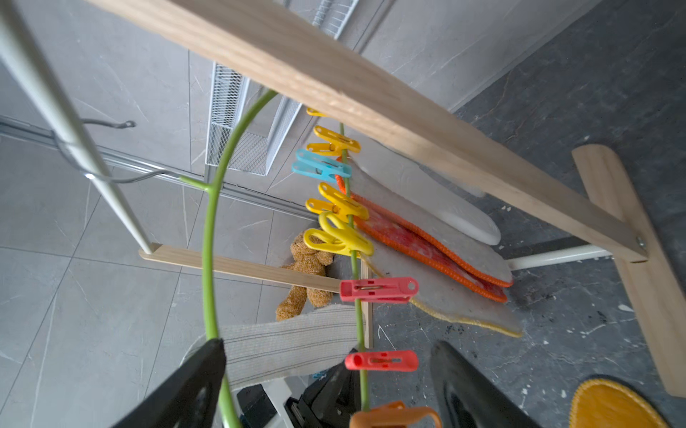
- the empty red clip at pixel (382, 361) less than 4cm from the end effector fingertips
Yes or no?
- no
